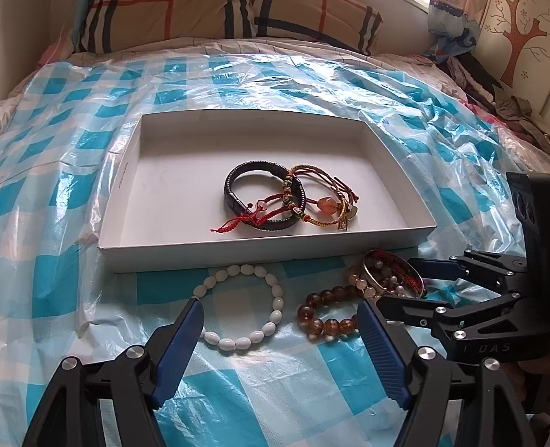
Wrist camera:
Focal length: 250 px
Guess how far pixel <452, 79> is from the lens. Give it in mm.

938 mm

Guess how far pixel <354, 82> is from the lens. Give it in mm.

592 mm

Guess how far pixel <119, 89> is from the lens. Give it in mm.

418 mm

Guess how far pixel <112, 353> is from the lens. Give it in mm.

114 mm

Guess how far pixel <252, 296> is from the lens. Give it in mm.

176 mm

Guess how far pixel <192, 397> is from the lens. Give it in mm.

112 mm

